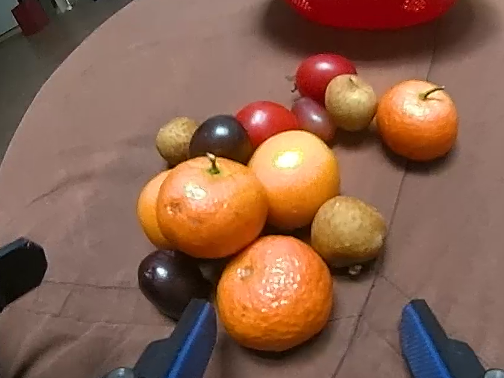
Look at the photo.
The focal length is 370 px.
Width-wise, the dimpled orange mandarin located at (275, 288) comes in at 0.039 m.
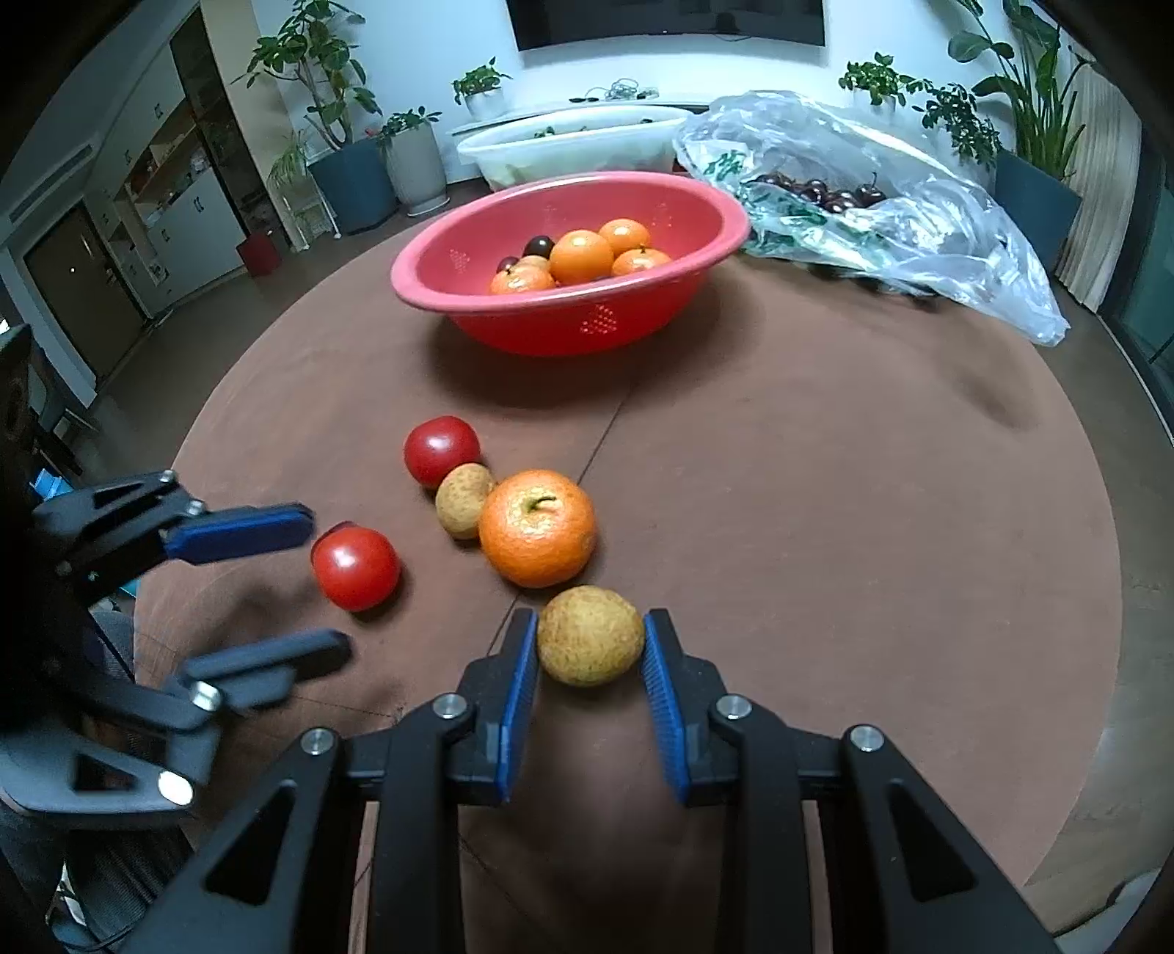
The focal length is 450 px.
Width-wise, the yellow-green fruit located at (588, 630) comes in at 0.028 m.
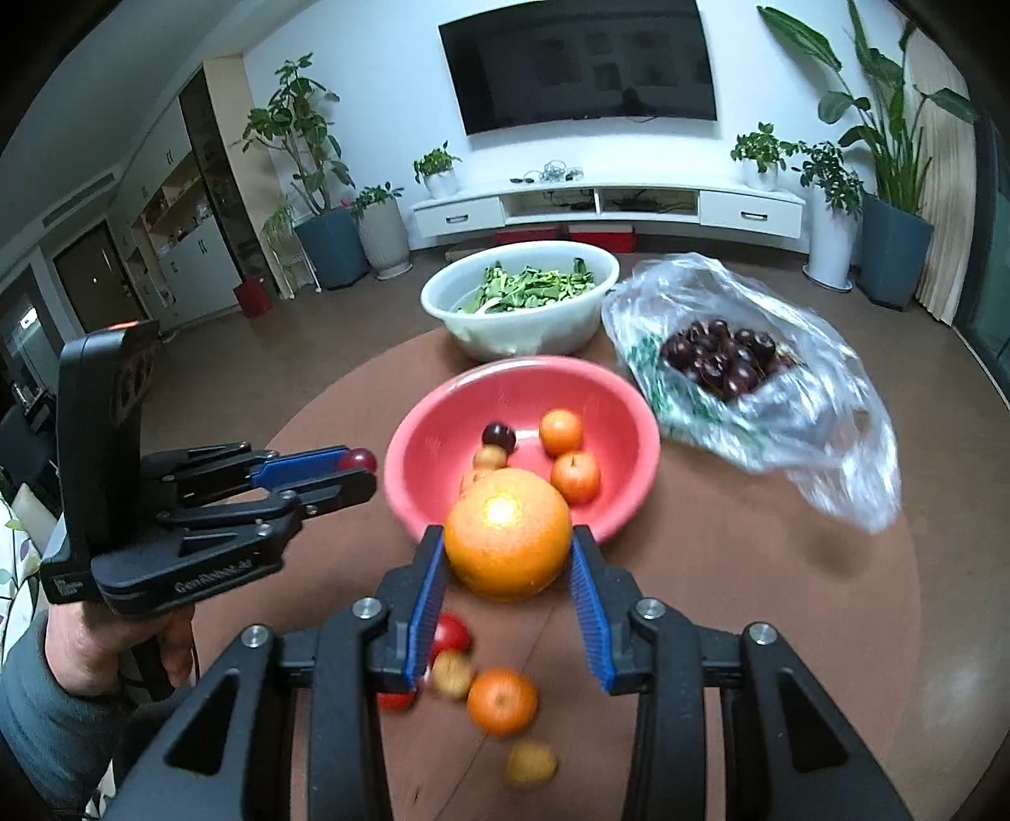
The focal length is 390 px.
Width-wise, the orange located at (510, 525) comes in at 0.038 m.
